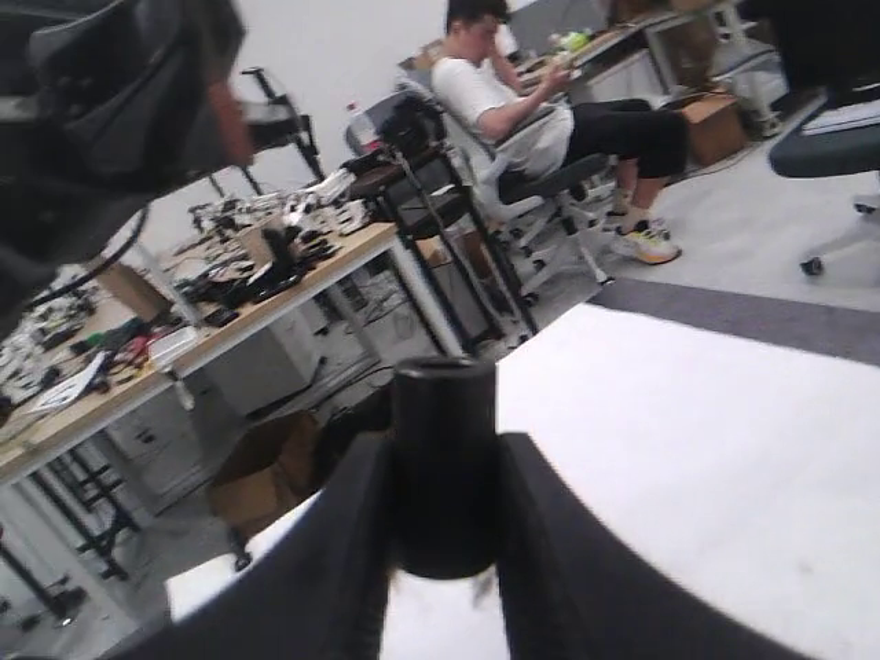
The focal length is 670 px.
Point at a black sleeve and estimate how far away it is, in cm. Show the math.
Pixel: (443, 468)
Edges: (443, 356), (447, 579)
Span in pixels = √((447 − 443)² + (579 − 356)²) = 223 px
Actual span ≈ 3.5 cm
Distance = focal length × actual span / span in pixels = 670 × 3.5 / 223 = 10.5 cm
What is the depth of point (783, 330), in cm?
63.8
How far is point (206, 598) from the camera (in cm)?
69.4
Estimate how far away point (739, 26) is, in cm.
333.9
